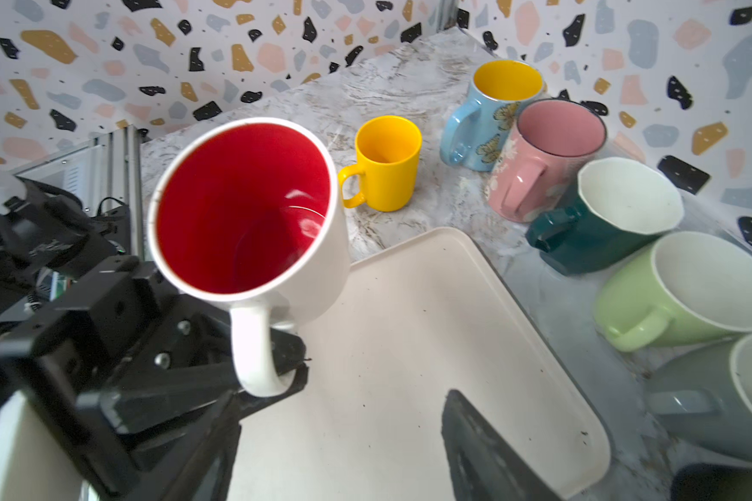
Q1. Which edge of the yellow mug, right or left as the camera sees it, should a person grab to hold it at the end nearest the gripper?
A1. left

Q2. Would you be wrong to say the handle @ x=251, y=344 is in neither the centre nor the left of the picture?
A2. yes

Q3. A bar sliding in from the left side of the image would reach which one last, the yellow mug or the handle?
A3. the yellow mug

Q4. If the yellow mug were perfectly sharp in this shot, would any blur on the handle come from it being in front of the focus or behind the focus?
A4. in front of the focus

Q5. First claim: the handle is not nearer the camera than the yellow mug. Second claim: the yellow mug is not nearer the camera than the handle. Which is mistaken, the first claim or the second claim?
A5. the first claim

